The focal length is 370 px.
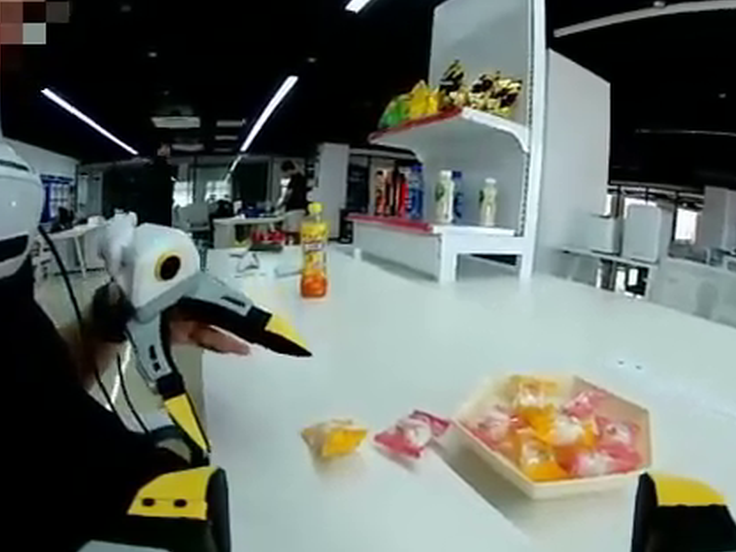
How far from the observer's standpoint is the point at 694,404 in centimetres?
33.9

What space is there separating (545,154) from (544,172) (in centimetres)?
15.2

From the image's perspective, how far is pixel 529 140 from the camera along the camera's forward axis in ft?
3.701

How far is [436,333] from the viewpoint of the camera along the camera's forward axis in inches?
25.64

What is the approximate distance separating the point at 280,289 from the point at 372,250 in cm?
62.9

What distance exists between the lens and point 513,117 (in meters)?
1.162

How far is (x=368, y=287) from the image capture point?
1005 mm

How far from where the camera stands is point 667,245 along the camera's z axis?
6.606 feet

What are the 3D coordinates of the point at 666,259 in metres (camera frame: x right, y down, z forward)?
(0.936, -0.070, 0.908)

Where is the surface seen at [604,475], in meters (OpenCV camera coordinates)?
(0.183, 0.159, 0.221)

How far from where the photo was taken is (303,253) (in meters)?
0.865

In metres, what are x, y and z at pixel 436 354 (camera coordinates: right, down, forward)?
(0.103, 0.120, 0.553)

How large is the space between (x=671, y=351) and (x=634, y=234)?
6.582ft

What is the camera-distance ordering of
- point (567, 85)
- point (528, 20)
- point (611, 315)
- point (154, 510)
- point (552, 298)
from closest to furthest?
point (154, 510) < point (611, 315) < point (552, 298) < point (528, 20) < point (567, 85)

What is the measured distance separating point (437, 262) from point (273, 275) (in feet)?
1.642

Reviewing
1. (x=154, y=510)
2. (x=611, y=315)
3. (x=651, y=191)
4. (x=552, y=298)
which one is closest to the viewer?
(x=154, y=510)

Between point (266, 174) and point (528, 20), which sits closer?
point (528, 20)

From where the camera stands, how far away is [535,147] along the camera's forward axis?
1136 mm

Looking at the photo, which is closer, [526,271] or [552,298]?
[552,298]

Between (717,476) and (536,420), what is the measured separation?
0.214 m

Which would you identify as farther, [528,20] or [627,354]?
[528,20]

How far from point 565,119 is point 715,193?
15.577 ft

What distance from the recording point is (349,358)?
53.7cm
